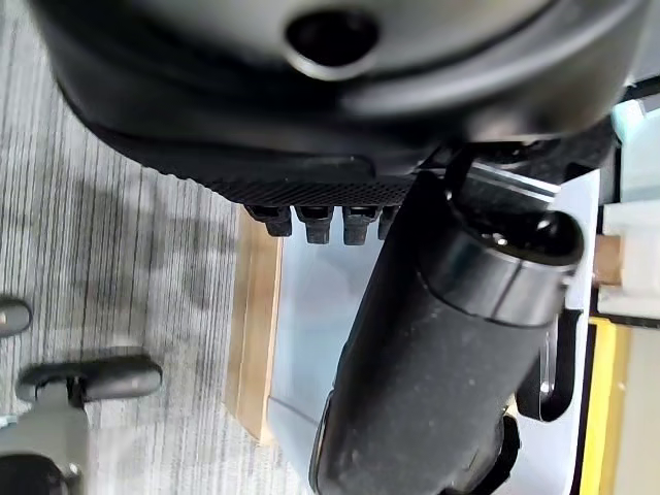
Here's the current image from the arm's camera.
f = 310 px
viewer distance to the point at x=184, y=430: 58.5cm.
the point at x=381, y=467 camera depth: 7.1cm.
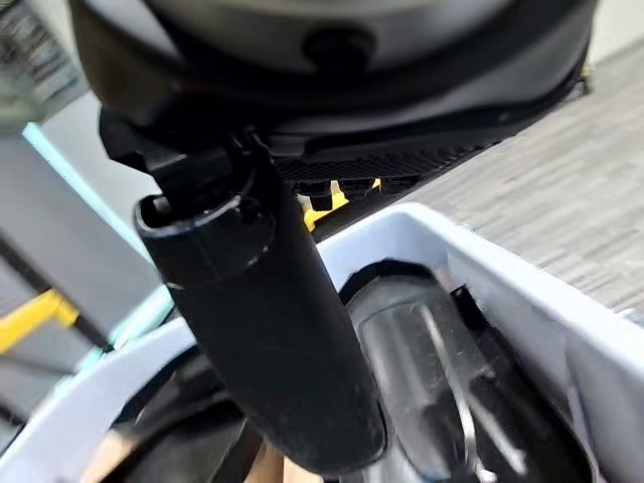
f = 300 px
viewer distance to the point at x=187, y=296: 5.3cm.
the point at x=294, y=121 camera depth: 4.8cm.
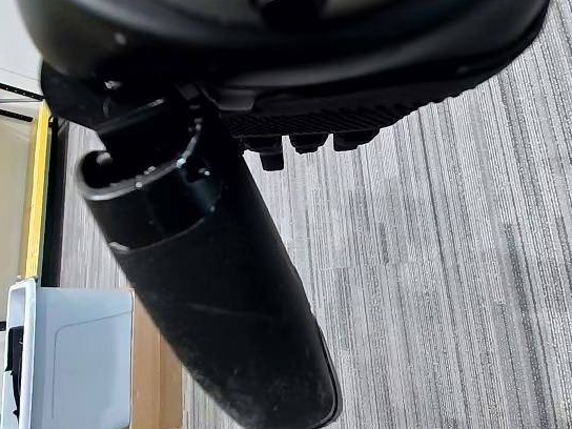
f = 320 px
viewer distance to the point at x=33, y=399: 75.9cm.
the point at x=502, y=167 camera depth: 54.8cm.
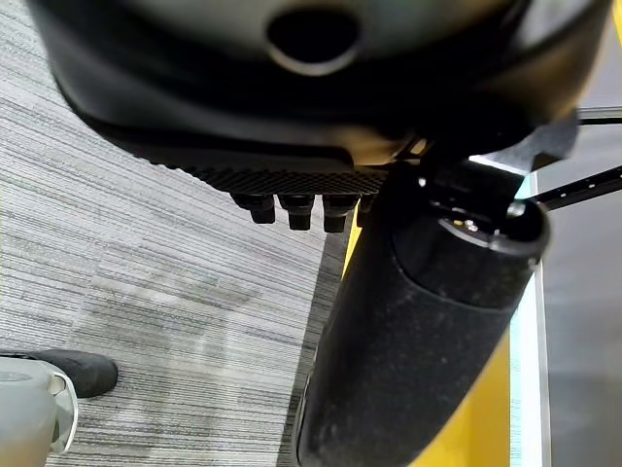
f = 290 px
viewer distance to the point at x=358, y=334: 6.7cm.
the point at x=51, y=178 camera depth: 46.0cm.
